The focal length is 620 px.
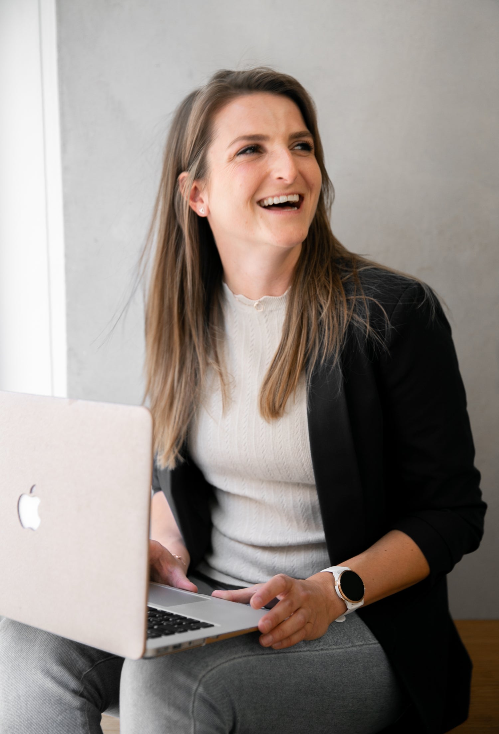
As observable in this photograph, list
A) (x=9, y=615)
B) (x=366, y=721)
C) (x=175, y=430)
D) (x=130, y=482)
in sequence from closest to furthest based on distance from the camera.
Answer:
(x=130, y=482), (x=9, y=615), (x=366, y=721), (x=175, y=430)

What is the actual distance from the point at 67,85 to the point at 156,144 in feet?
0.90

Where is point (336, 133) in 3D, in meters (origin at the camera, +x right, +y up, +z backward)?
(0.22, 0.60, -1.58)

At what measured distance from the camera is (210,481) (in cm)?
134

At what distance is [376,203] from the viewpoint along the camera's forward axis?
160 centimetres

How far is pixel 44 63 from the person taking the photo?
5.54 feet

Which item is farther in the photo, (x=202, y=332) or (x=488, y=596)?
(x=488, y=596)

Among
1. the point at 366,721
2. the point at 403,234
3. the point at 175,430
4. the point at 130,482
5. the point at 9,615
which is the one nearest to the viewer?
the point at 130,482

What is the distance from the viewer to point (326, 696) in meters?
0.93

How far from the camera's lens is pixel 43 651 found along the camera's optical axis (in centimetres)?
97

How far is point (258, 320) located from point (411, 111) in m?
0.71

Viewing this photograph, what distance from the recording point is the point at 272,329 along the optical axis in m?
1.29

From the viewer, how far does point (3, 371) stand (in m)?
1.92

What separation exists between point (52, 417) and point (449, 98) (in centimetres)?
130

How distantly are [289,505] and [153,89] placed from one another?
1.13 metres

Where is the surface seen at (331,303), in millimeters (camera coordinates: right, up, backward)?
(161, 125, -1217)

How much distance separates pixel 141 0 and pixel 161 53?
0.14 metres

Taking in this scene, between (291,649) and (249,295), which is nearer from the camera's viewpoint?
(291,649)

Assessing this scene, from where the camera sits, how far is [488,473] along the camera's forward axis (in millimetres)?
1660

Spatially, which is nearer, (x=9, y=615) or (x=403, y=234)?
(x=9, y=615)

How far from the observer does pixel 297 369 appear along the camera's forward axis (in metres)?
1.19

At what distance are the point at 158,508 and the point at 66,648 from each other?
0.50 meters

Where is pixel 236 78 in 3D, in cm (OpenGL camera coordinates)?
(-3, 60, -128)
